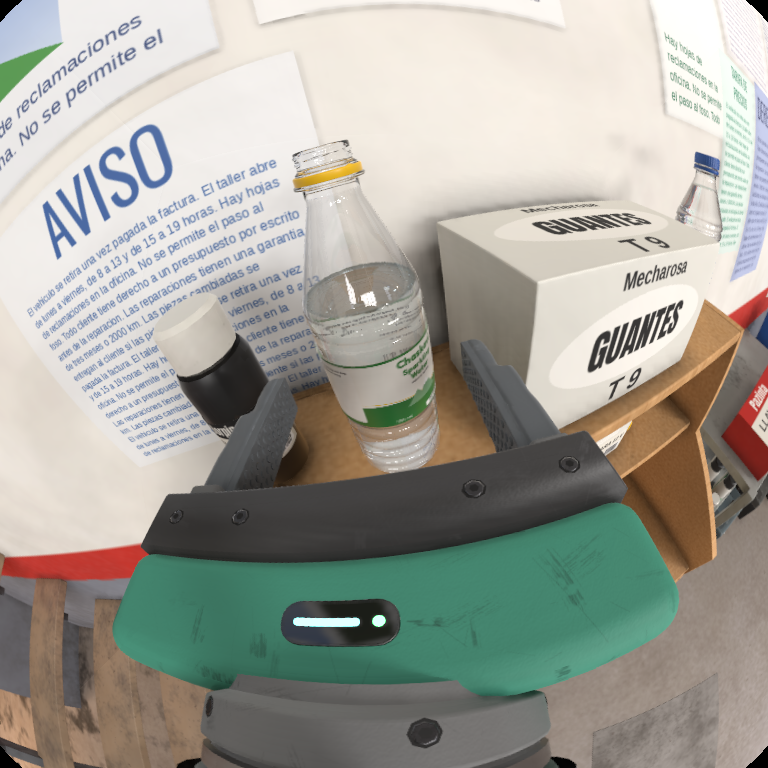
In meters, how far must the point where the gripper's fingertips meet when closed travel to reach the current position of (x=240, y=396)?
0.09

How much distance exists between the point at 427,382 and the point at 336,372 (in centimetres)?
5.3

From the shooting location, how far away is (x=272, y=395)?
5.38 inches

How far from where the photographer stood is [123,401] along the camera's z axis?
10.55 inches

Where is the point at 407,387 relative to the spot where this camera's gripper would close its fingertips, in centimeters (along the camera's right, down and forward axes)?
(1.7, 0.5, 1.8)

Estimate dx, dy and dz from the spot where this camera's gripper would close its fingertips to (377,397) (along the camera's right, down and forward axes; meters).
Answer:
(0.001, 0.011, 0.017)

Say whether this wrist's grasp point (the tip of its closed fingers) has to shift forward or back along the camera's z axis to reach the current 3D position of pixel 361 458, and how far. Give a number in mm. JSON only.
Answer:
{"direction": "forward", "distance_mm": 98}

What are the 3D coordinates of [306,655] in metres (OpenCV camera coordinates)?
(-0.011, 0.040, 0.034)

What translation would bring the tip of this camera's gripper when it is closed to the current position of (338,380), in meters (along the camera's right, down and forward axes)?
(-0.020, 0.002, 0.017)

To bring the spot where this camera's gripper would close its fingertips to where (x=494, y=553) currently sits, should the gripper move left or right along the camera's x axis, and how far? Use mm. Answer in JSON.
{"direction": "right", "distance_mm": 22}

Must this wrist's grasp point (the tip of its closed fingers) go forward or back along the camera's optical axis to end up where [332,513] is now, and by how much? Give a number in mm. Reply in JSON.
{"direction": "back", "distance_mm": 93}

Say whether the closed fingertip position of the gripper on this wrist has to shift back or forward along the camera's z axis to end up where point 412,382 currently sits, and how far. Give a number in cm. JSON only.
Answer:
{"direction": "forward", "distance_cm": 1.9}

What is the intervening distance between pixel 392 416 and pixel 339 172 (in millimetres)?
129

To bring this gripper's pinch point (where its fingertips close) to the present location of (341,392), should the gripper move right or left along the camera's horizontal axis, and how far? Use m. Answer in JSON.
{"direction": "left", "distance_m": 0.019}

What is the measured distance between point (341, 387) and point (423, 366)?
1.83 inches

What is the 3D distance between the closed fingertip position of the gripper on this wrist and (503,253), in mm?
99

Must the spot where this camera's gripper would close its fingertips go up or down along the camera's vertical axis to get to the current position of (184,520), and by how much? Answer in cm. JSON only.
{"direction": "down", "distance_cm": 3.7}

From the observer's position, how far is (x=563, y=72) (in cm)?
16.2

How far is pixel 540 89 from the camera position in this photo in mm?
176

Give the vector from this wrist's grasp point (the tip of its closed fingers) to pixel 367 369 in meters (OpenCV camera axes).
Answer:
(-0.003, -0.004, 0.003)
